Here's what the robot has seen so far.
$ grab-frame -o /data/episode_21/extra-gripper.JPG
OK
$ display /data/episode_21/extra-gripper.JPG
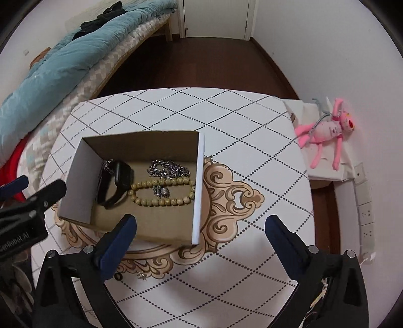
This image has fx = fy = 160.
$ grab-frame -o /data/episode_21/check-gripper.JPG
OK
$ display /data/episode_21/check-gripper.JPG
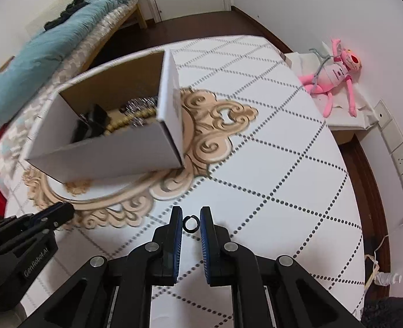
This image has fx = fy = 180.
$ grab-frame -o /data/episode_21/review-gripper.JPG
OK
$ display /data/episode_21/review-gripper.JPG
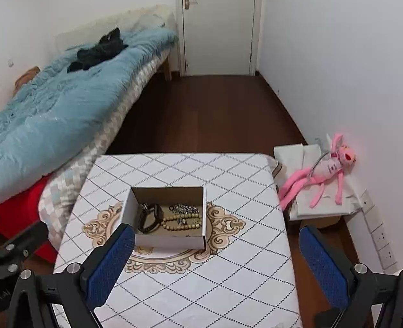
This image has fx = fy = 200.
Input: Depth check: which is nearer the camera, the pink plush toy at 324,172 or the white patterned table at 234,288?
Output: white patterned table
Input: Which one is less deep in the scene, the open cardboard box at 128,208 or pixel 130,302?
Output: pixel 130,302
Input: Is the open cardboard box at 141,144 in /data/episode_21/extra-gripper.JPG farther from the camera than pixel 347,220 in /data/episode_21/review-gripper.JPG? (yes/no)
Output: No.
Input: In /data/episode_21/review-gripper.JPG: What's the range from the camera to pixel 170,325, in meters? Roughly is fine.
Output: 0.28
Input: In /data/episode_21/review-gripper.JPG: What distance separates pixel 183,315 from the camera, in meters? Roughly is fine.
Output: 0.29
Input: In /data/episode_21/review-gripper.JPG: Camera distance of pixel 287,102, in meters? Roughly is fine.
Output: 1.43
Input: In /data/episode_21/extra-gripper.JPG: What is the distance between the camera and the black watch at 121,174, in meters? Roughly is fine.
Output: 0.19
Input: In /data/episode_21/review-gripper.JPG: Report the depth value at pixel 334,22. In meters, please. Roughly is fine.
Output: 0.64
